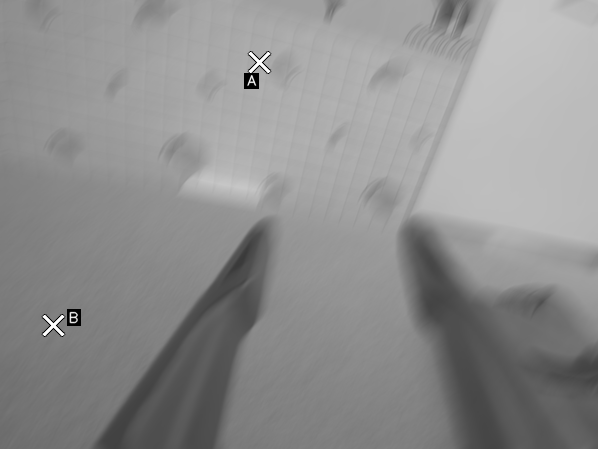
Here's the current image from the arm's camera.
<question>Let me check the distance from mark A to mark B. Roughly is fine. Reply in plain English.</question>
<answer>They're about 74 cm apart.</answer>
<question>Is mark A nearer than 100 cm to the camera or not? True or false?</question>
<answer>True.</answer>
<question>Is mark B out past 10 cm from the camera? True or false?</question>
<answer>True.</answer>
